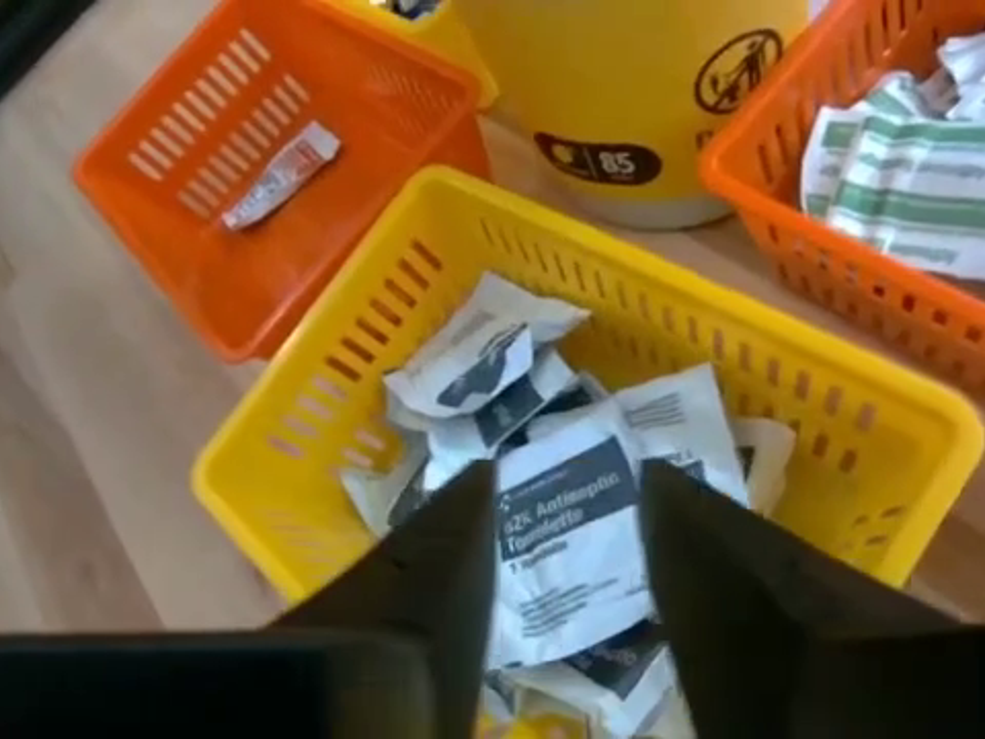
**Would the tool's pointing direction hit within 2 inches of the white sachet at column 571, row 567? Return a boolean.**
True

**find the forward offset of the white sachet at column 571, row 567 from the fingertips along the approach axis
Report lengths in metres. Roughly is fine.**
0.03 metres.

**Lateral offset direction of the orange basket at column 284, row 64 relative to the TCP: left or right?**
Left.

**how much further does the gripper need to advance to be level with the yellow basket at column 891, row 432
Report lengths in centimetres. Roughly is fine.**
3 centimetres.

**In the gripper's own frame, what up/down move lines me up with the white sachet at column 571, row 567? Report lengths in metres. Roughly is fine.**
0.04 metres down.

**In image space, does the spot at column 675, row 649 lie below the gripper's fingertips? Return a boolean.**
True.

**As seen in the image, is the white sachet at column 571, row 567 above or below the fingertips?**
Below.

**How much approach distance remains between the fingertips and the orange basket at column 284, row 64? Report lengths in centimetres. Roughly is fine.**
23 centimetres.

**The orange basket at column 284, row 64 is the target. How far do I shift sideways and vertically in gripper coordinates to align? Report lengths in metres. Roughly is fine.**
0.11 metres left and 0.08 metres up.

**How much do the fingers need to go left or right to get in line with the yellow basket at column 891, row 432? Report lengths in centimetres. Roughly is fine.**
7 centimetres right.

